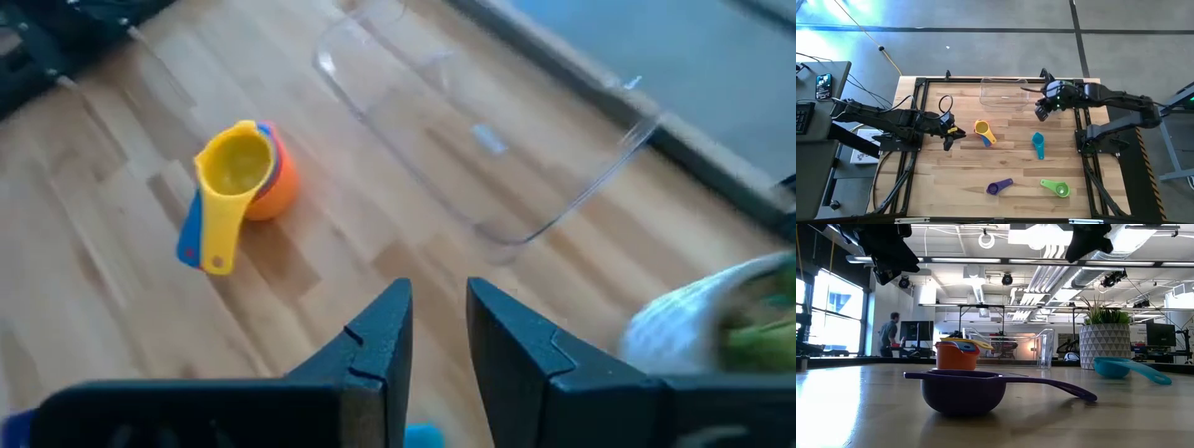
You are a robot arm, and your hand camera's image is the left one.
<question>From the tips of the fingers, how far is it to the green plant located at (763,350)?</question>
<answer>Approximately 20.0 centimetres</answer>
